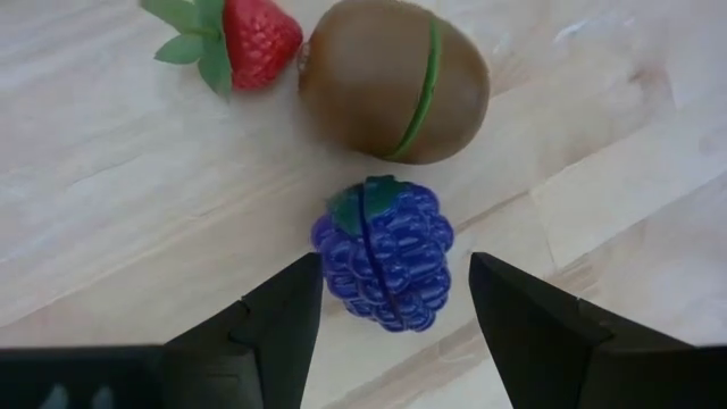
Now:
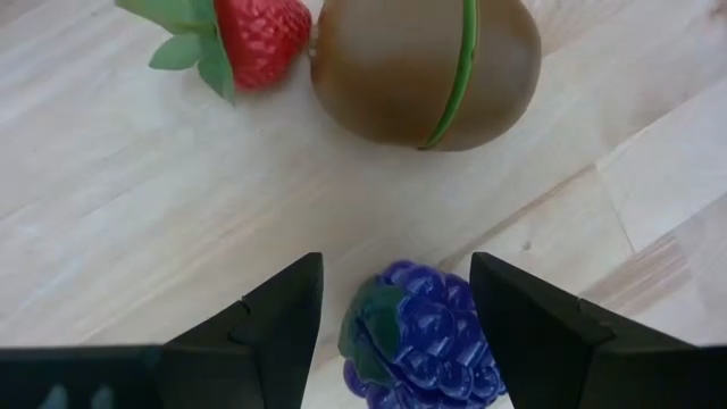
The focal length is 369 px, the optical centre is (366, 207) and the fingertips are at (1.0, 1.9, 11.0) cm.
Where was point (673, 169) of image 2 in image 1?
[591, 202]
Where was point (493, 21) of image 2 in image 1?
[452, 61]
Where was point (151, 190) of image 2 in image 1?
[140, 168]
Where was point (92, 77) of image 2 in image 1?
[96, 60]
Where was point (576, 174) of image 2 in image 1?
[513, 197]
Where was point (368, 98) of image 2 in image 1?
[346, 110]
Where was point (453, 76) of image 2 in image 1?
[417, 102]
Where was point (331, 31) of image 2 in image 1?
[321, 51]
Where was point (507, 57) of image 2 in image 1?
[461, 92]
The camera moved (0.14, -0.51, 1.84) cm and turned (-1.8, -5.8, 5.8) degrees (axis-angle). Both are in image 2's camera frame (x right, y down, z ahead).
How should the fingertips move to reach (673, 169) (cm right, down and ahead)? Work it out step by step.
In image 1: (591, 202)
Lens distortion: small
Without the rotation = (591, 202) rotated by (1.8, 5.8, -5.8) degrees = (644, 163)
Disparity in x = 644 − 673 = -29 px
Pixels from centre = 644 − 366 = 278 px
Depth = (focal length × move right − pixels from centre × move ahead) ÷ disparity = (369 × 0.14 − 278 × 1.84) ÷ (-29) = (51.66 − 511.52) ÷ (-29) = -459.86 ÷ (-29) = 15.9 cm
Right of the camera ≈ 13.4 cm
Down from the camera ≈ -1.7 cm
Offset = (right, down, depth) − fingertips = (13.4, -1.7, 15.9) − (1.0, 1.9, 11.0) = (12.4, -3.6, 4.9) cm
Between the fingers? no
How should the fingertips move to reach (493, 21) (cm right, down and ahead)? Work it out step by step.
In image 1: (452, 61)
Lens distortion: small
Without the rotation = (452, 61) rotated by (1.8, 5.8, -5.8) degrees = (477, 33)
Disparity in x = 477 − 493 = -16 px
Pixels from centre = 477 − 366 = 111 px
Depth = (focal length × move right − pixels from centre × move ahead) ÷ disparity = (369 × 0.14 − 111 × 1.84) ÷ (-16) = (51.66 − 204.24) ÷ (-16) = -152.58 ÷ (-16) = 9.5 cm
Right of the camera = (x − centre x) × depth ÷ focal length = (493 − 366) × 9.5 ÷ 369 = 3.3 cm
Down from the camera = (y − centre y) × depth ÷ focal length = (21 − 207) × 9.5 ÷ 369 = -4.8 cm
Offset = (right, down, depth) − fingertips = (3.3, -4.8, 9.5) − (1.0, 1.9, 11.0) = (2.3, -6.7, -1.5) cm
Between the fingers? no
